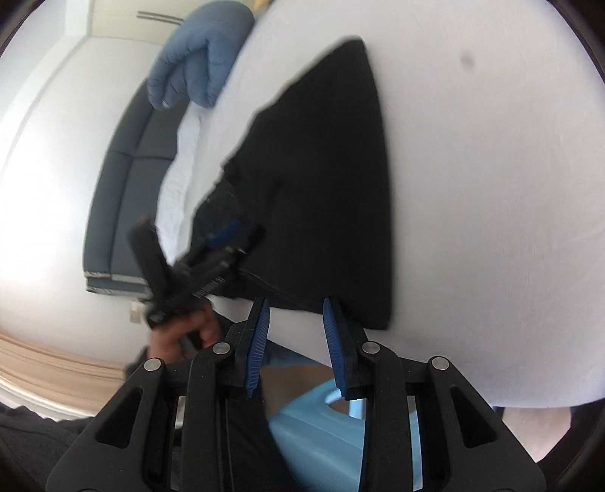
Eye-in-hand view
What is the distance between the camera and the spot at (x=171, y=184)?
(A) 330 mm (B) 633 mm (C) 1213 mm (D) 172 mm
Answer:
C
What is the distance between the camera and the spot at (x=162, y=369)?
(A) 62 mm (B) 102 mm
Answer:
A
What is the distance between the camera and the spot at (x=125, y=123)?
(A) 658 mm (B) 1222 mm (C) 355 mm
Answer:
B
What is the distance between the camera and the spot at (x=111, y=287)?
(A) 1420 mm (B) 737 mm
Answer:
A
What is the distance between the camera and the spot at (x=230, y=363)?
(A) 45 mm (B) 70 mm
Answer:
B
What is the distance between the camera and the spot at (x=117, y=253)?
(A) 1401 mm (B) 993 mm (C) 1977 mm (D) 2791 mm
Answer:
A
